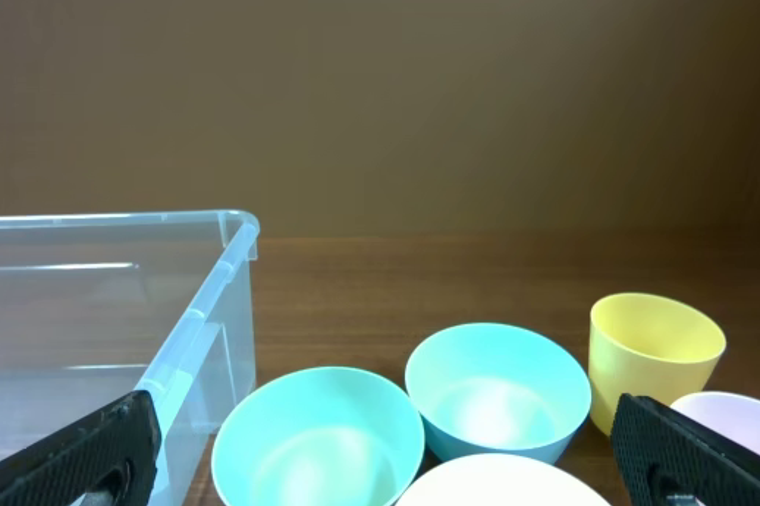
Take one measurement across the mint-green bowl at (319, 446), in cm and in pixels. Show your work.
Real span ≈ 11.8 cm
Edge pixels: (217, 437), (423, 437)
Span in the image = 423 - 217 = 206 px
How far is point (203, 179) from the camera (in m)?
0.597
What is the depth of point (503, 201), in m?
0.633
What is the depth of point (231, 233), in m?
0.339
